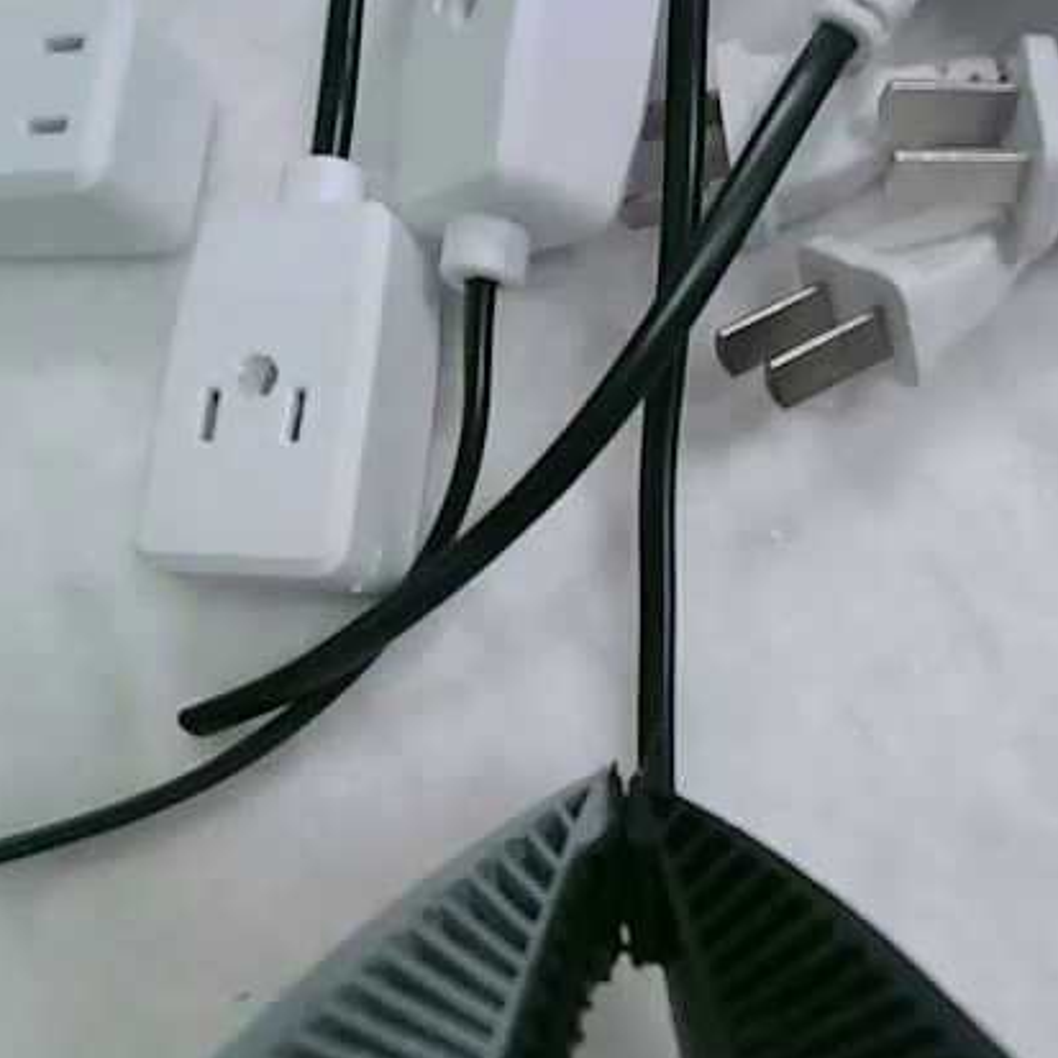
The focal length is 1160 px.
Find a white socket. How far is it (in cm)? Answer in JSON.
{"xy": [280, 398], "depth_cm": 12.6}
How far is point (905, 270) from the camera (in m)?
0.11
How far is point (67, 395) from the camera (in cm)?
15.2
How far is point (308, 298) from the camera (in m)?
0.13
